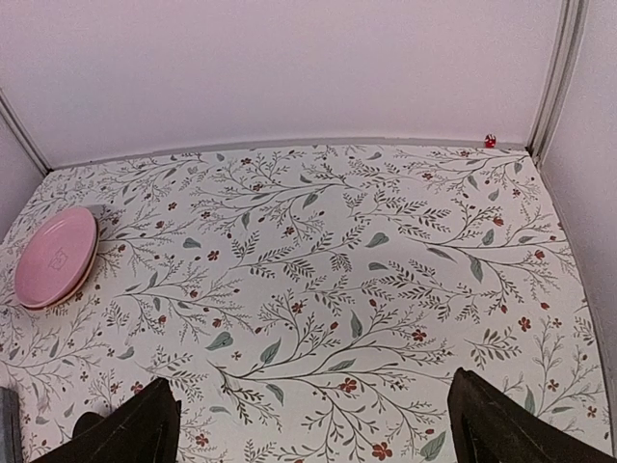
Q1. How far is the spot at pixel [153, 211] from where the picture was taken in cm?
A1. Approximately 50.4 cm

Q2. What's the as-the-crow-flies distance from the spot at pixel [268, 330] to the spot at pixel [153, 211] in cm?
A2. Approximately 29.8 cm

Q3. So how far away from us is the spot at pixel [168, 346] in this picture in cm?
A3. Approximately 35.1 cm

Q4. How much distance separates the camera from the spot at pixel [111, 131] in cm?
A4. Approximately 60.6 cm

